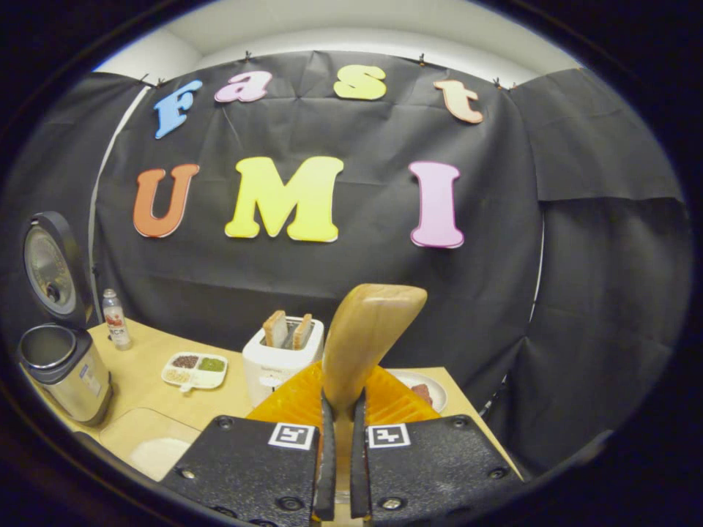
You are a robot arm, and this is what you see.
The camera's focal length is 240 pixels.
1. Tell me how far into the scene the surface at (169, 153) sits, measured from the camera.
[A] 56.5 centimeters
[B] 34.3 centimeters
[A] 56.5 centimeters
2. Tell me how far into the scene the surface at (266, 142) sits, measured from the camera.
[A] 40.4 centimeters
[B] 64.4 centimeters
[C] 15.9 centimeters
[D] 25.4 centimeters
[B] 64.4 centimeters
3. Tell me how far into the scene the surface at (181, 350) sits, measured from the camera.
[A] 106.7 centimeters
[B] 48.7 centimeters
[B] 48.7 centimeters
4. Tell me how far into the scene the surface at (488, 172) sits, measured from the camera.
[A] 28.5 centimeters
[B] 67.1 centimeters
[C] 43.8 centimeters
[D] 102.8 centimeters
[B] 67.1 centimeters
